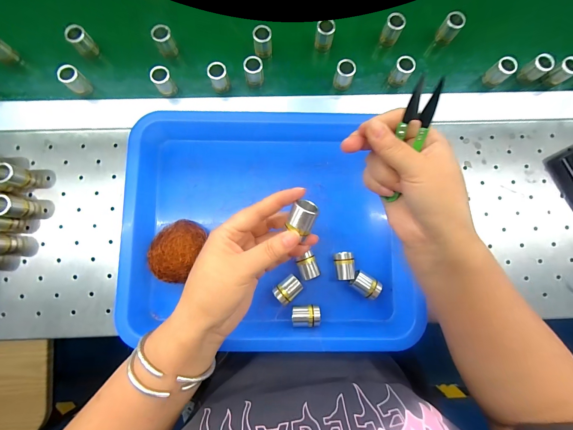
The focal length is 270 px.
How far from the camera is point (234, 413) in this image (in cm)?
20.9

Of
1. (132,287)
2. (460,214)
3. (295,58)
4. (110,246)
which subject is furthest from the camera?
(295,58)

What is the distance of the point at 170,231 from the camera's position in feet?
0.974

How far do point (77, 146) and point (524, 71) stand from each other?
0.573 m

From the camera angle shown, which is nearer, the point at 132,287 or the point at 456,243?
the point at 456,243

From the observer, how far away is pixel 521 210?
33.3 cm

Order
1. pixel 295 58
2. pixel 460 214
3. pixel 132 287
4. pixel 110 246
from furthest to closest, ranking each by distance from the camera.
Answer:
pixel 295 58 → pixel 110 246 → pixel 132 287 → pixel 460 214

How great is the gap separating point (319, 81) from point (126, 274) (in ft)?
1.109

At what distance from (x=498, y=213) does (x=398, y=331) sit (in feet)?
0.631

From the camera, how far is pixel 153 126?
30.8cm

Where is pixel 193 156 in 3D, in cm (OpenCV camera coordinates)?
(-11.3, -7.1, 32.7)

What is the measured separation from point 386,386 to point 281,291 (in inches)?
5.05

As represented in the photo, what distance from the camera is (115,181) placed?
327mm

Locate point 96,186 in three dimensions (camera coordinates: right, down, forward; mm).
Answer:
(-229, -34, 325)

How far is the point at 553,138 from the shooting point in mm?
348

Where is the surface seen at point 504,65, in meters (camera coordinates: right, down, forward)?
(0.276, -0.189, 0.342)

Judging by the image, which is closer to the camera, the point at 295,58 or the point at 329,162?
the point at 329,162

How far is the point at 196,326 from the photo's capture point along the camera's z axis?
7.84 inches

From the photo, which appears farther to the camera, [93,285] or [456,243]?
[93,285]

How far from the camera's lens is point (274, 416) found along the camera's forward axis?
206mm

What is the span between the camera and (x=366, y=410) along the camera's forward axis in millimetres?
205

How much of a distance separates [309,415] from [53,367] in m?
0.649

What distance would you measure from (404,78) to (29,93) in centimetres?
47.3
